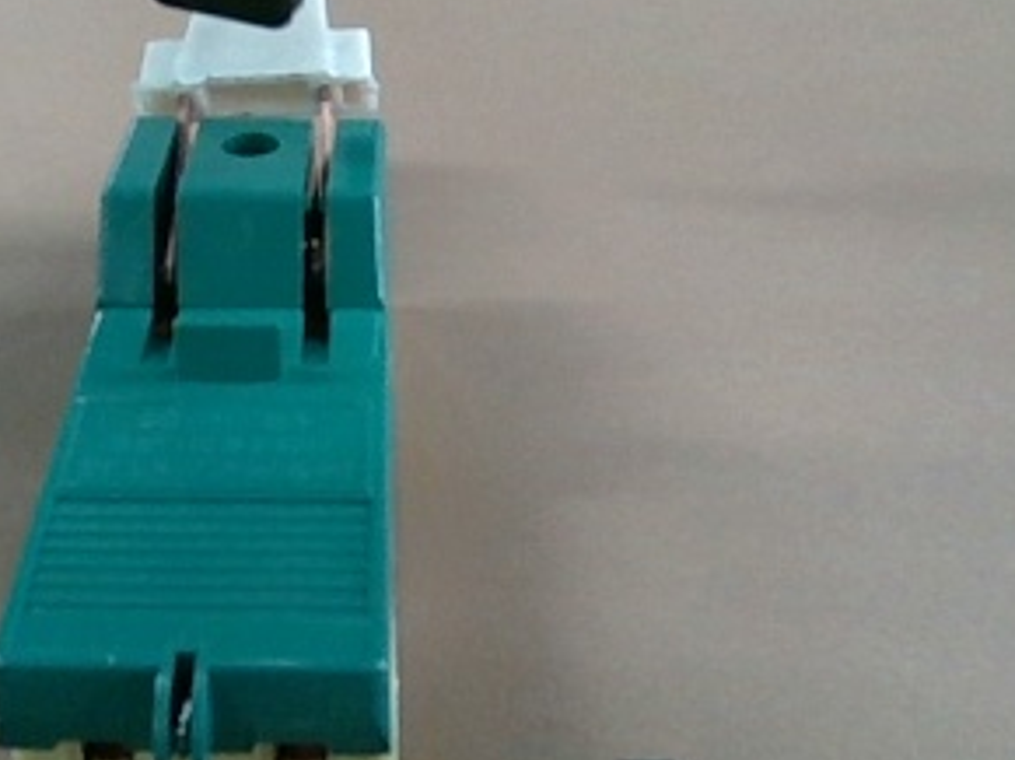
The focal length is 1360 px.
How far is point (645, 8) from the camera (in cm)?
39.3
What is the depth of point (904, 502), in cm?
20.6
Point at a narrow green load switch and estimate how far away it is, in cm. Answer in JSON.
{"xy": [197, 635], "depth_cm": 14.6}
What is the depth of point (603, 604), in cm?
18.8
